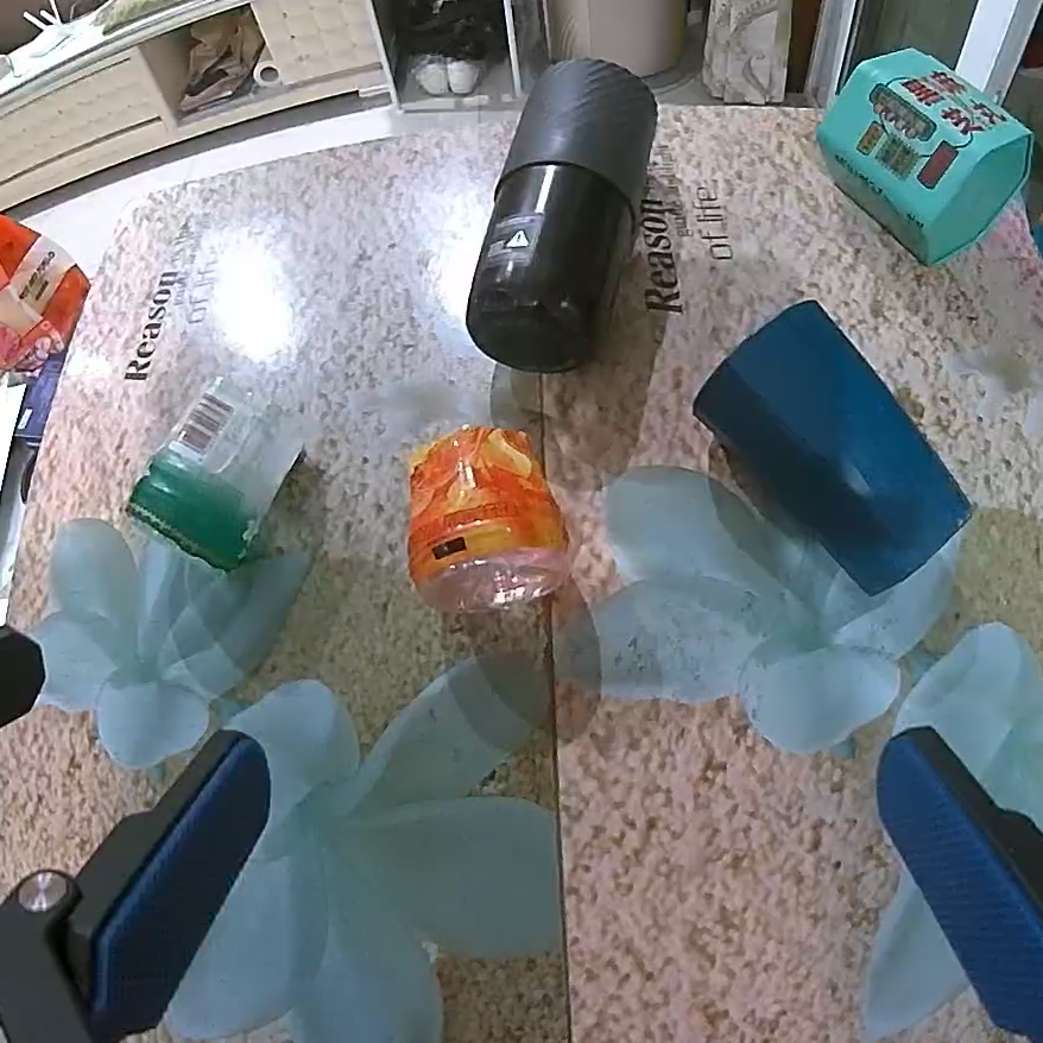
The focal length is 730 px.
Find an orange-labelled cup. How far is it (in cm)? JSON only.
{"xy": [484, 518], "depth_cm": 25.9}
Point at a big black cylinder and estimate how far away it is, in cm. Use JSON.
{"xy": [558, 229], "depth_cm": 30.6}
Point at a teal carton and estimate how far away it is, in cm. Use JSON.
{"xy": [923, 156], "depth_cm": 30.7}
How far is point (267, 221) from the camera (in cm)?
41.4
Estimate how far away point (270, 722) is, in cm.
29.9
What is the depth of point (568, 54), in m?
1.456
